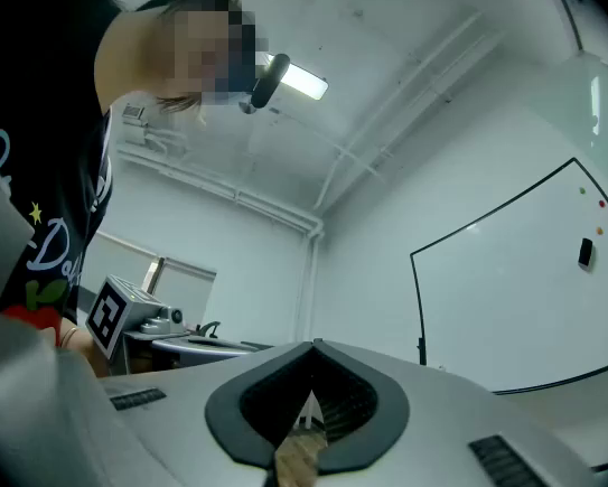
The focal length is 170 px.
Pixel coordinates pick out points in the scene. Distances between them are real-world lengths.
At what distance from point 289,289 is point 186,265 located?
130.7cm

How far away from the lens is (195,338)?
16.6 cm

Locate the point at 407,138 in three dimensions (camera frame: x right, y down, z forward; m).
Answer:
(1.312, -1.400, 1.799)

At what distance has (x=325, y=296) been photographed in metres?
2.350

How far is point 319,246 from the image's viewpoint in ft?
8.995

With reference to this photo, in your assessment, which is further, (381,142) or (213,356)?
(381,142)

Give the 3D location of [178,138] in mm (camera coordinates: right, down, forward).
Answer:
(-1725, -1460, 1852)

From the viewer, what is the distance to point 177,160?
6.236 feet

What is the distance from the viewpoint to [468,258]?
649mm

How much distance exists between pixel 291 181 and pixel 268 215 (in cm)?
74.3

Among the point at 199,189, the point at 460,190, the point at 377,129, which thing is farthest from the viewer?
the point at 199,189

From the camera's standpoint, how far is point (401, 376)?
57 millimetres

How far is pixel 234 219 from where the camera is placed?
2.288 metres

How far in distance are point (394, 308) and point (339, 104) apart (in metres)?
2.320

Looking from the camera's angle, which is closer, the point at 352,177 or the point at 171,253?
the point at 171,253

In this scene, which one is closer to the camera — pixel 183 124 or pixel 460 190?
pixel 460 190

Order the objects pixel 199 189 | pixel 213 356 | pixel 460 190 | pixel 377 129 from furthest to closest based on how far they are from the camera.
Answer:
pixel 199 189 > pixel 377 129 > pixel 460 190 > pixel 213 356

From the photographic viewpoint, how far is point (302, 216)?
240.6 centimetres

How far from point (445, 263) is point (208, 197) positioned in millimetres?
2752

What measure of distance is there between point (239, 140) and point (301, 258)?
1961mm

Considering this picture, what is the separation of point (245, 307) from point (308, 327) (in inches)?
32.64

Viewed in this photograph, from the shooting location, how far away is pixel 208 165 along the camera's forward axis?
253.5 cm

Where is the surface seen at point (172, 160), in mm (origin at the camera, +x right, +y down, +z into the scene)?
(-1767, -1134, 1873)
